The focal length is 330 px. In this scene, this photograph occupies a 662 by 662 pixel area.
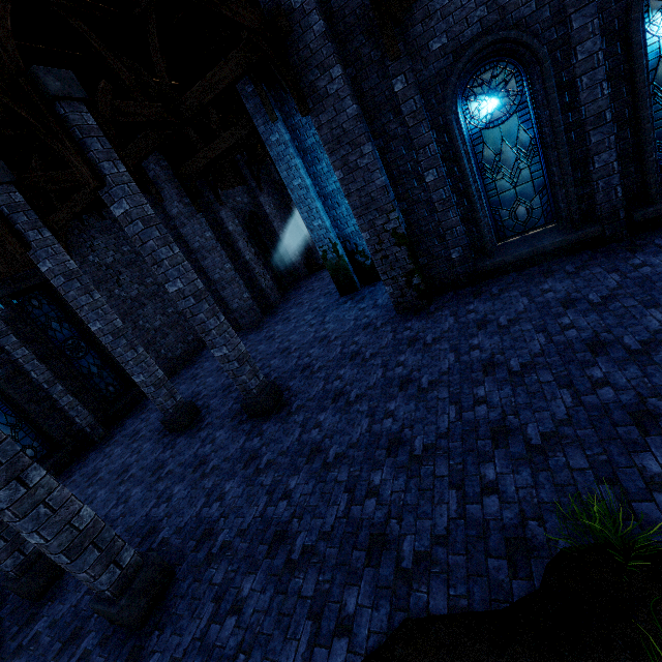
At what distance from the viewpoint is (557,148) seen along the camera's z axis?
6.64 meters

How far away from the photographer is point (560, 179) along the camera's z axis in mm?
6934

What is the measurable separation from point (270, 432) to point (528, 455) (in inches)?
188

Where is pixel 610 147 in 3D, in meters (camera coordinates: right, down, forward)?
(5.45, -3.58, 6.45)

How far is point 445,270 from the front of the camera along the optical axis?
8648 millimetres

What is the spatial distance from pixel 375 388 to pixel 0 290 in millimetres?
12005

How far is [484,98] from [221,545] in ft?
31.8

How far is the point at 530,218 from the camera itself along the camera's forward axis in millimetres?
7840

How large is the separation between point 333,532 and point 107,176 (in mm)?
6788

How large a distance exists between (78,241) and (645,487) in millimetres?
16481

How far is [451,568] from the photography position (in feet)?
10.9

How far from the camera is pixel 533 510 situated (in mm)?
3443

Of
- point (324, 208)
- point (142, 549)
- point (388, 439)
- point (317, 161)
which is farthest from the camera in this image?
point (324, 208)

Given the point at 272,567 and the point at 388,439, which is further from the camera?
the point at 388,439

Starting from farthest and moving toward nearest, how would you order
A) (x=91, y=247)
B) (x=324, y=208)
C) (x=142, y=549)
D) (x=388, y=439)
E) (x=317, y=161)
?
1. (x=91, y=247)
2. (x=324, y=208)
3. (x=317, y=161)
4. (x=142, y=549)
5. (x=388, y=439)

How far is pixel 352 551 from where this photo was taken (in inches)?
156

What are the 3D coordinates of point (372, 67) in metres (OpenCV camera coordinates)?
(0.88, -5.54, 6.96)

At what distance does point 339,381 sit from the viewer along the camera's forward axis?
7.52 metres

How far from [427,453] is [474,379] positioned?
64.6 inches

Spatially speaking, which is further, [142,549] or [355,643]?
[142,549]

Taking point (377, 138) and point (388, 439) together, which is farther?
point (377, 138)

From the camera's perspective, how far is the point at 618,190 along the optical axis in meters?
6.75

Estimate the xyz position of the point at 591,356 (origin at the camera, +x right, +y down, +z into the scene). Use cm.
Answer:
(379, 37, 483)
